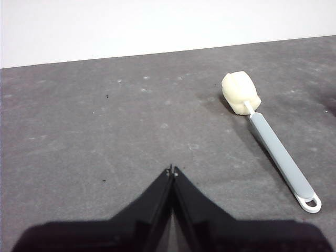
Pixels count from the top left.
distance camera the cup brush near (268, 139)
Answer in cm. about 32.0 centimetres
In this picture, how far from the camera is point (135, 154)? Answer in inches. about 13.3 inches
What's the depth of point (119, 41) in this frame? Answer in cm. about 71.1 centimetres
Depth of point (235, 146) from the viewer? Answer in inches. about 13.5 inches
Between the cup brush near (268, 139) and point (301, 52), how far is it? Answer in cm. about 51.2 centimetres
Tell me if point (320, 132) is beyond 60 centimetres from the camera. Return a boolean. false
